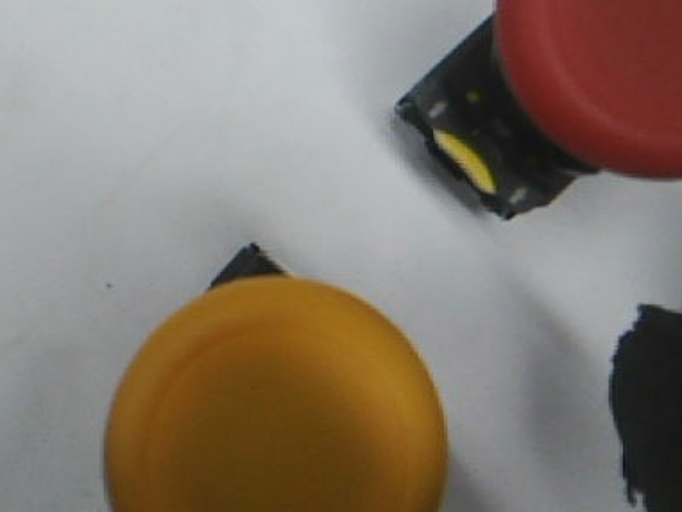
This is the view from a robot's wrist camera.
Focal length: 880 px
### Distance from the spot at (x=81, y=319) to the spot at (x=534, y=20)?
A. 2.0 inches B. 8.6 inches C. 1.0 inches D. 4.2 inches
D

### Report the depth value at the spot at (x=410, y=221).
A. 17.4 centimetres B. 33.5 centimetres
A

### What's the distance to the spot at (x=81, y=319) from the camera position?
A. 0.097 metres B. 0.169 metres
B

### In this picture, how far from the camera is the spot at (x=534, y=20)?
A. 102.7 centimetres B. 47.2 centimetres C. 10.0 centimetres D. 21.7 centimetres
C

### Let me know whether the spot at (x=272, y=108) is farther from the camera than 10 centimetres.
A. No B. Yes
B

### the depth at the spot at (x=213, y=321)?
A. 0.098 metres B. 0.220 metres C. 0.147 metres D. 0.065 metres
A

